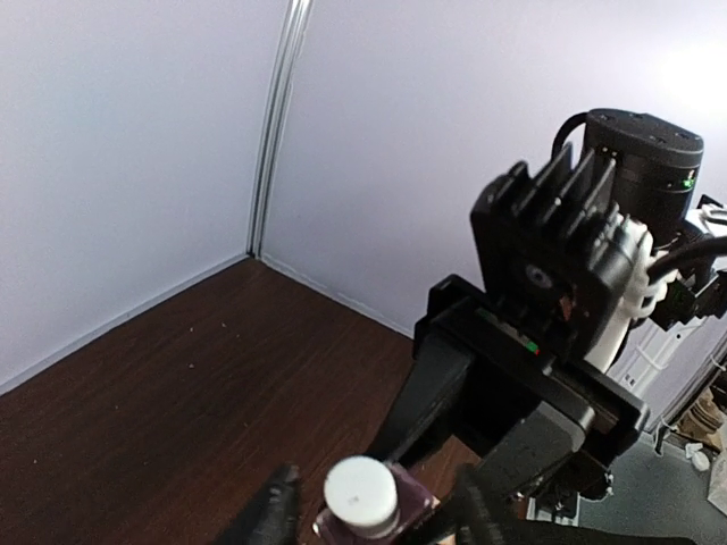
- true distance the point at (x=249, y=387) to the point at (x=487, y=243): 52.5 cm.
- depth of the point at (x=132, y=109): 45.1 cm.
- measured depth of the point at (x=285, y=359): 60.8 cm.
- camera depth of the point at (x=97, y=430): 38.5 cm.
- nearer of the point at (x=487, y=243) and the point at (x=379, y=120): The point at (x=487, y=243).
- the point at (x=249, y=387) distance from viewpoint: 53.6 cm.
- range the point at (x=132, y=109) to the point at (x=379, y=120): 43.1 cm.
